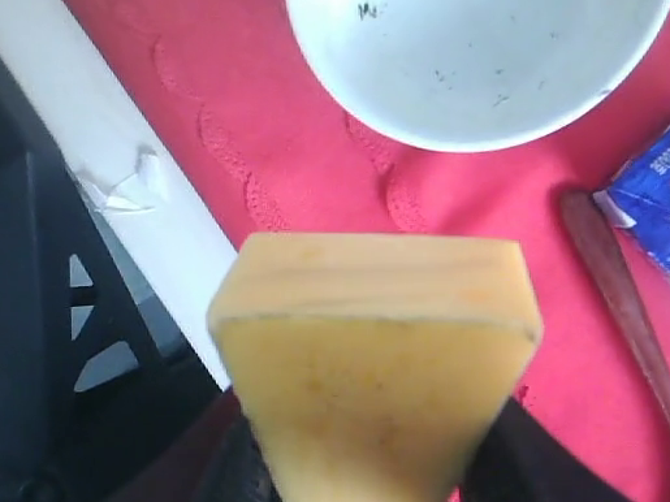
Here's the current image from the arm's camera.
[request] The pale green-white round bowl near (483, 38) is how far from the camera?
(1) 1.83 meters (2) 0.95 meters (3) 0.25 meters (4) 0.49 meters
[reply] 3
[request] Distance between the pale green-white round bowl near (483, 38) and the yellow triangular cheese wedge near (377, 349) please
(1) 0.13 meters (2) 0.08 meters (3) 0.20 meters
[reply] 3
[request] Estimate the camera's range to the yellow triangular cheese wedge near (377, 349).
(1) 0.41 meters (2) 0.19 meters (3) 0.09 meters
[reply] 3
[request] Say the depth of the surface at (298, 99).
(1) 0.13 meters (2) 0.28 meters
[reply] 2
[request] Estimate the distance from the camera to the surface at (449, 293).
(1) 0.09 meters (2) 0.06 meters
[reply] 1
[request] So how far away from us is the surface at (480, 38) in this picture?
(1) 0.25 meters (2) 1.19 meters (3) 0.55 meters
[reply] 1
